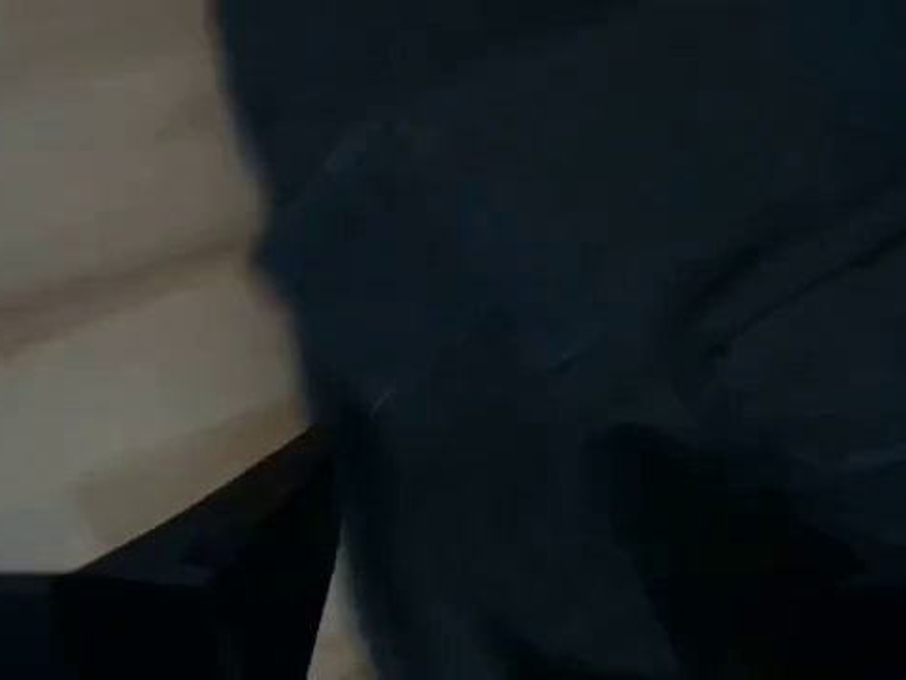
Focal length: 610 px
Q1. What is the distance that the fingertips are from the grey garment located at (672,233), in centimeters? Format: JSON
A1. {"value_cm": 12.9}

